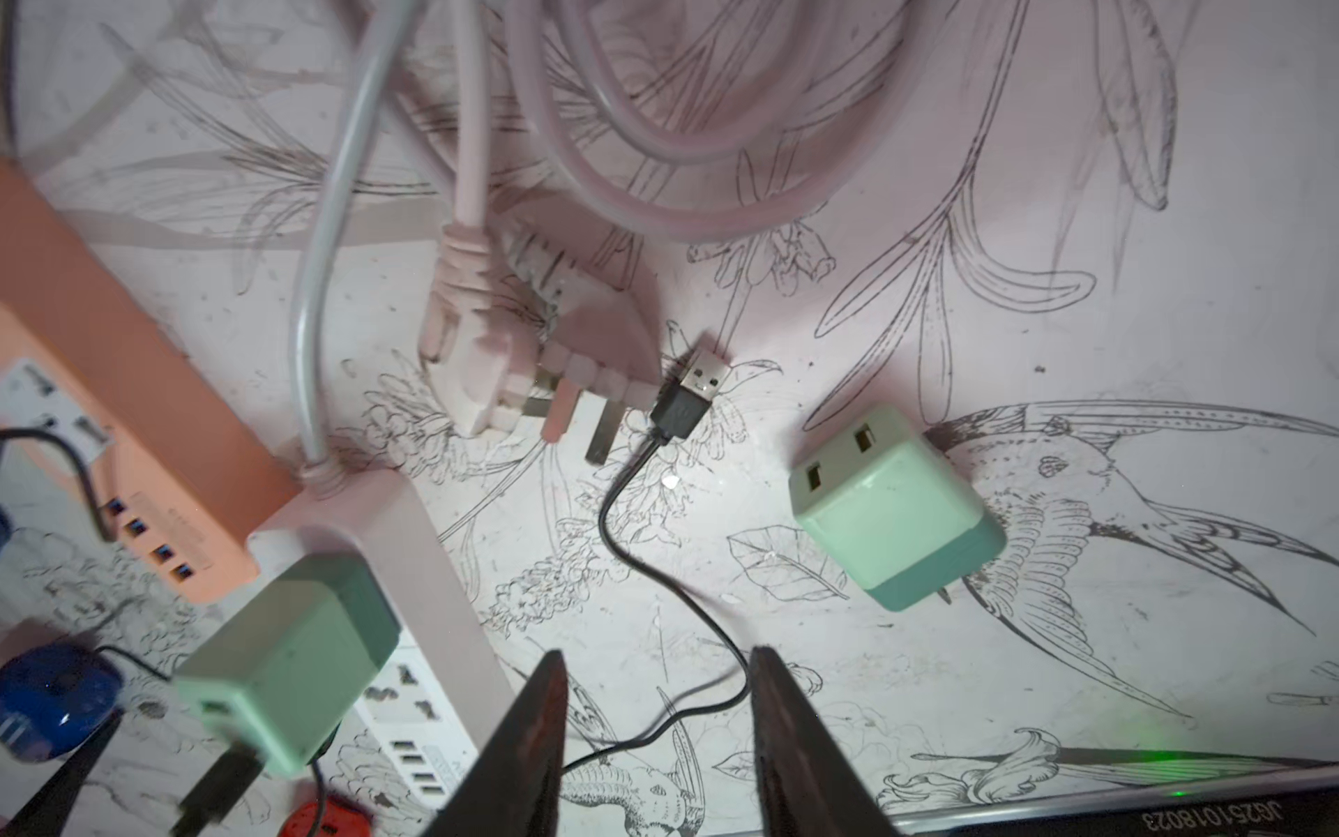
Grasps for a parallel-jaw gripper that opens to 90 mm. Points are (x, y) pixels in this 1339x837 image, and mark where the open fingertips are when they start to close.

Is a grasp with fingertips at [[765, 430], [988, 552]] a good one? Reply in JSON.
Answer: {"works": true}

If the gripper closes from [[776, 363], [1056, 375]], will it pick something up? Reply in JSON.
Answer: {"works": false, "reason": "misses"}

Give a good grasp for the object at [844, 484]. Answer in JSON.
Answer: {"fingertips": [[762, 485], [1007, 506]]}

